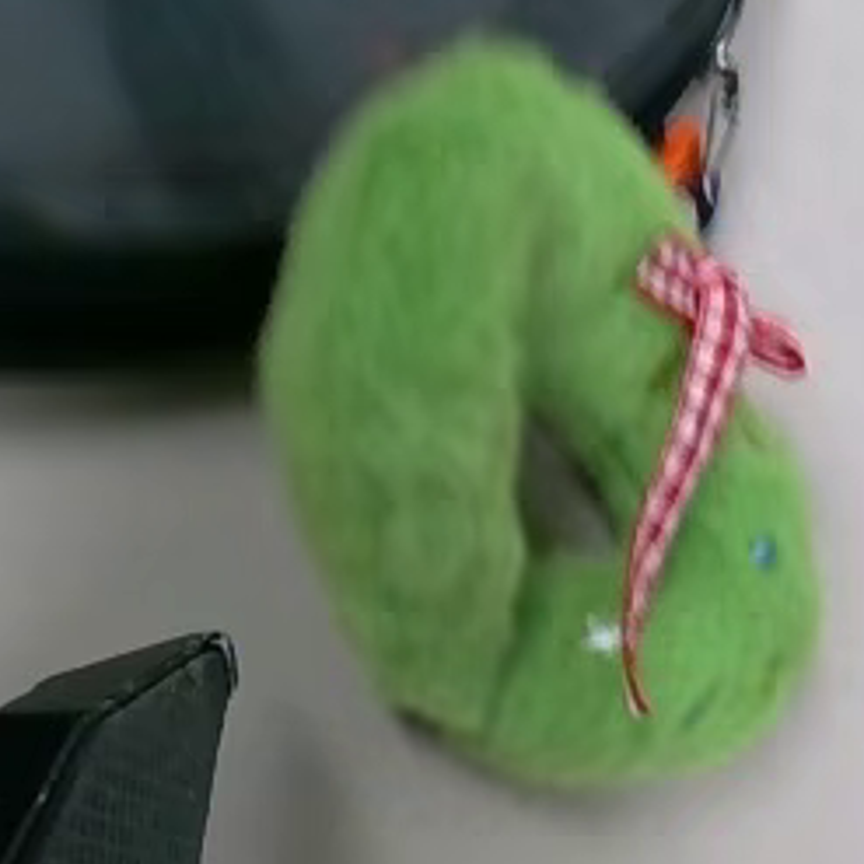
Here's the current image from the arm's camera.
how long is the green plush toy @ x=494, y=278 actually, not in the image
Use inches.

2.9in

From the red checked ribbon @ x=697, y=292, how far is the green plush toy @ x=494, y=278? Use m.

0.026m

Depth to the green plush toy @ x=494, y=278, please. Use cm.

12.4cm

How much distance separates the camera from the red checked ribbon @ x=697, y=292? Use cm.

14.0cm

